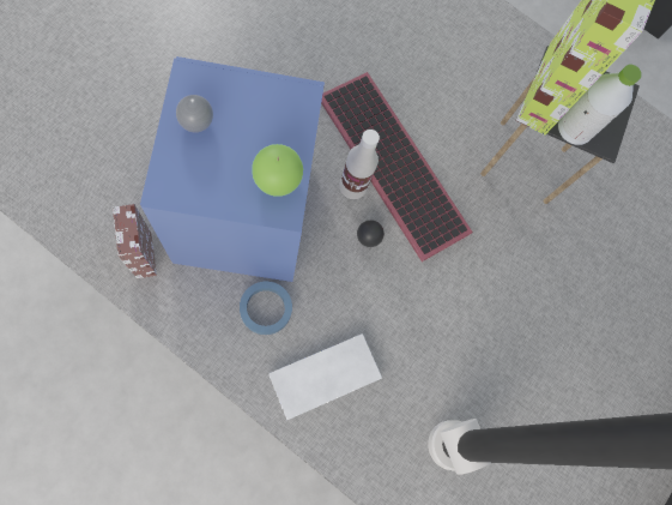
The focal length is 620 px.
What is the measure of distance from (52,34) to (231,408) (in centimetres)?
118.4

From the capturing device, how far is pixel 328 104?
4.482ft

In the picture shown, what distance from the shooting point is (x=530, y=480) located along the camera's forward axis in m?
1.20

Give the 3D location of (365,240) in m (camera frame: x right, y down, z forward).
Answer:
(0.061, -0.024, 1.255)

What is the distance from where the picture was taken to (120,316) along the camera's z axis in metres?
2.00

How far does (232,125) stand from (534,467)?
865 millimetres

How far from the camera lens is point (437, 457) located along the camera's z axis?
1160 mm

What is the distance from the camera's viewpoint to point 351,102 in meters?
1.37

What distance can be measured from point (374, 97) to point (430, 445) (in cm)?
74.9

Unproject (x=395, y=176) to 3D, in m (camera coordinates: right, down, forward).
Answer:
(0.129, -0.162, 1.332)

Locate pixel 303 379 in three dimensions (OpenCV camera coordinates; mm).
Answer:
(-62, 243, 1178)

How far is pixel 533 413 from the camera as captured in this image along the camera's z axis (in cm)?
123.9

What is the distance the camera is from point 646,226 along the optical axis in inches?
54.51

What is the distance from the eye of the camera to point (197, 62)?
1.01 meters

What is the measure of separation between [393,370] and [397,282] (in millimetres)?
181

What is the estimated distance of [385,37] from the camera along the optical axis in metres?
1.45
